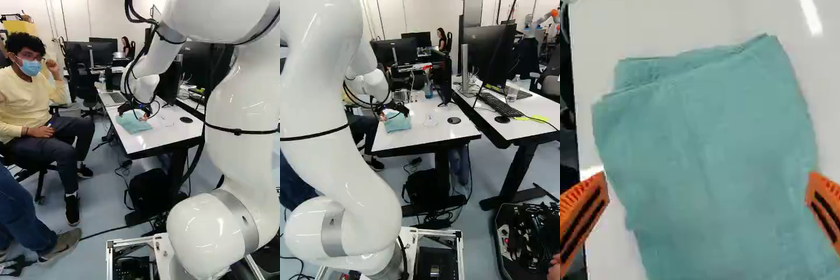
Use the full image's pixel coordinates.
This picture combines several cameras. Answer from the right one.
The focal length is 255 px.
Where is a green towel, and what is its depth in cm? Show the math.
Position in the image: (719, 187)
Endpoints: (625, 223), (818, 169)
Size in pixels = sqrt((818 - 625)**2 + (223 - 169)**2) = 200 px
Actual size ~ 16.7 cm
Depth = focal length * actual size / size in pixels = 255 * 16.7 / 200 = 21.3 cm
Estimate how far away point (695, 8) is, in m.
0.275
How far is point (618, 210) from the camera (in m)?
0.227
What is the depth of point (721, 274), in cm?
18.9
